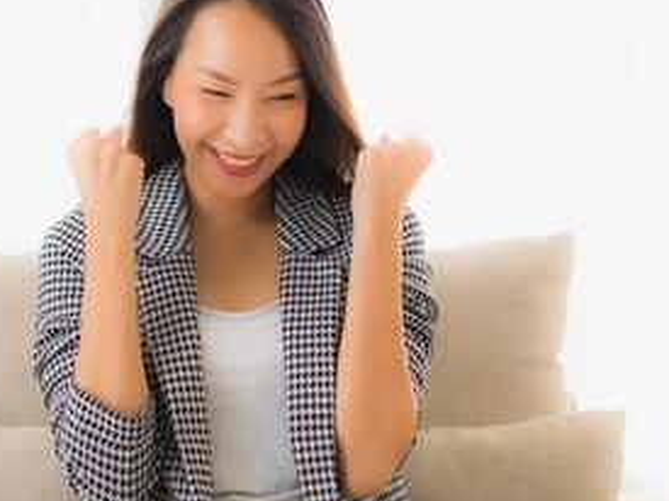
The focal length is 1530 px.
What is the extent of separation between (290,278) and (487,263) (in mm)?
460

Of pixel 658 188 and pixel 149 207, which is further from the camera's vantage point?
pixel 658 188

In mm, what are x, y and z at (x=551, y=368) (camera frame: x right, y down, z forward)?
(303, 166, 2164)

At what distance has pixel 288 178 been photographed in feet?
6.35

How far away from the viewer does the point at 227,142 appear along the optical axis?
5.72 feet

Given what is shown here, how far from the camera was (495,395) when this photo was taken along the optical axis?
2.11 m

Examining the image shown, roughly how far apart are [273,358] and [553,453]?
43 cm

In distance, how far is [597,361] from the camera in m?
2.77

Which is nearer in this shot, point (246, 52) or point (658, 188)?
point (246, 52)

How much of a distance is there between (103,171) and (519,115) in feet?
3.96

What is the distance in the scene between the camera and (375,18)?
2.73 m

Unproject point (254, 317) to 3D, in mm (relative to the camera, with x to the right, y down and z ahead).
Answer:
(-95, 79, 1802)

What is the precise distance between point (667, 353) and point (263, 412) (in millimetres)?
1232

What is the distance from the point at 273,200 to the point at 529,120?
95 cm

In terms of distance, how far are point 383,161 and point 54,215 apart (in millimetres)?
1099

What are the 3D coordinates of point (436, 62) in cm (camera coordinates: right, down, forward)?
(18, -33, 274)

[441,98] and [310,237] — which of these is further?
[441,98]

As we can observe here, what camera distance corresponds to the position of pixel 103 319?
1649 millimetres

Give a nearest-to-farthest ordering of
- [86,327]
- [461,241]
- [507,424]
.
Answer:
[86,327]
[507,424]
[461,241]

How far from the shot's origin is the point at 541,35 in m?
2.74

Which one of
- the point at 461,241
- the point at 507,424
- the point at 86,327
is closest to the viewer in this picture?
the point at 86,327

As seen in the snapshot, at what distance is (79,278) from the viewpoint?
1777mm

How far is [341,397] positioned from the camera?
1.69 meters
